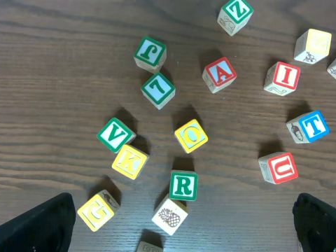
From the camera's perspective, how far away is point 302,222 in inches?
3.25

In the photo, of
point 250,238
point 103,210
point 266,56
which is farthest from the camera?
point 266,56

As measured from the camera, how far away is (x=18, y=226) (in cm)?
7.3

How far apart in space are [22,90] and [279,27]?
0.349 meters

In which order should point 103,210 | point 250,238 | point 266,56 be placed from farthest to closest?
point 266,56
point 250,238
point 103,210

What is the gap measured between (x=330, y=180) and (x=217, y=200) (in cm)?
15.0

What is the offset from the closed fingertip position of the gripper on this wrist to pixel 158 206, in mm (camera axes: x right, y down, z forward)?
(-16, 61, 175)

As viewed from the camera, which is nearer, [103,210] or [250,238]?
[103,210]

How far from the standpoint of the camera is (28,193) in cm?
28.4

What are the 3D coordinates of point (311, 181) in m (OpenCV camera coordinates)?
(0.185, 0.072, 0.280)

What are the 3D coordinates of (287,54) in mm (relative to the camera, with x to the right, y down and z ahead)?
(163, -97, 298)

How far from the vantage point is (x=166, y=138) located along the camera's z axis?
0.289 meters

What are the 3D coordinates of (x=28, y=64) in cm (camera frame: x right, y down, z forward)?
(-17.9, -7.9, 30.1)

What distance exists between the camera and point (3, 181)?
286mm

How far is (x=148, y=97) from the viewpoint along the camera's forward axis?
270mm

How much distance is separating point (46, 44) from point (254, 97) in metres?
0.280

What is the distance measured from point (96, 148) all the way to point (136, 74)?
106 millimetres

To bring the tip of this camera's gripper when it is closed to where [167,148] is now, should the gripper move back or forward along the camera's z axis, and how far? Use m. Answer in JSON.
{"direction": "forward", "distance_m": 0.192}

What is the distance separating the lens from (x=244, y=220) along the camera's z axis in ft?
0.908

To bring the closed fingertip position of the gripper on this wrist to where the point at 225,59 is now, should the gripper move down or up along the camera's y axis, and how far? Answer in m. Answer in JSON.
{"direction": "up", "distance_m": 0.113}

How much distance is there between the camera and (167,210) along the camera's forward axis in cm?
25.0

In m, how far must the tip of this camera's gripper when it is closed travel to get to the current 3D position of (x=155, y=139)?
0.196

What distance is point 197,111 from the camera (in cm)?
29.2

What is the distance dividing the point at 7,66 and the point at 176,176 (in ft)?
0.841

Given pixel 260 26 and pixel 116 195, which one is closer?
pixel 116 195

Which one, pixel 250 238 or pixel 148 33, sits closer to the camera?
pixel 250 238

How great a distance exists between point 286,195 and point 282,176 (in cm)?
4.6
